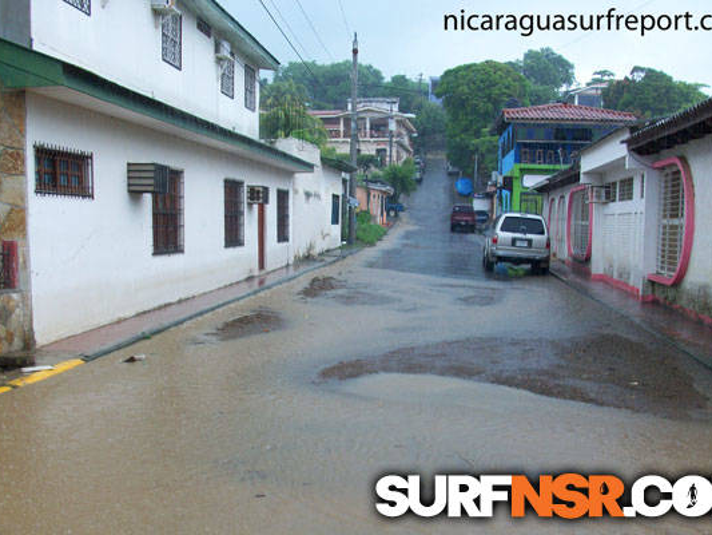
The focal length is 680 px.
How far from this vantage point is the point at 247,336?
10.2 m

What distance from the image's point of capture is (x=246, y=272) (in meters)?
18.2

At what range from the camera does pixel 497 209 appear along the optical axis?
182ft

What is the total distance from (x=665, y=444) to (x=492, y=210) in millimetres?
58391

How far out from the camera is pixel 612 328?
1116 cm

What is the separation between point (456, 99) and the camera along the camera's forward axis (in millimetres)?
63069

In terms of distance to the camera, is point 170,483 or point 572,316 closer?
point 170,483

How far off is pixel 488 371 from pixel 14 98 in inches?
258

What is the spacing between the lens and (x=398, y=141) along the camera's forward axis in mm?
78276

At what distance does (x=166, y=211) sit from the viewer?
517 inches

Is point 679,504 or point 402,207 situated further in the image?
point 402,207

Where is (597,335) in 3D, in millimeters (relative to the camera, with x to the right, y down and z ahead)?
(3758, 1048, 10481)

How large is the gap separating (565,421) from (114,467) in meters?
3.72

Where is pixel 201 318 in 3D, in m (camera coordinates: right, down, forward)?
(-2.68, 0.89, 11.84)

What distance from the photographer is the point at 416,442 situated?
5361 mm

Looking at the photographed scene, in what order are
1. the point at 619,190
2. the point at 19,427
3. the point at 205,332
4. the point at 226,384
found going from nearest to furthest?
the point at 19,427, the point at 226,384, the point at 205,332, the point at 619,190

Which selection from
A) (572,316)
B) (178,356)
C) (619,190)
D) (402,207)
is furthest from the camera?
(402,207)

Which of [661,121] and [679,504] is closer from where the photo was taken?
[679,504]

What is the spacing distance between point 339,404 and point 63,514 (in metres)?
2.86

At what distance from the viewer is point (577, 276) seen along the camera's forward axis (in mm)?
20682

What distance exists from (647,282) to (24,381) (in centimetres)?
1218

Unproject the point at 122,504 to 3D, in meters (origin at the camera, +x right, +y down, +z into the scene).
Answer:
(-1.44, 1.47, 4.24)

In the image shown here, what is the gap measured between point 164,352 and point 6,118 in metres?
3.44
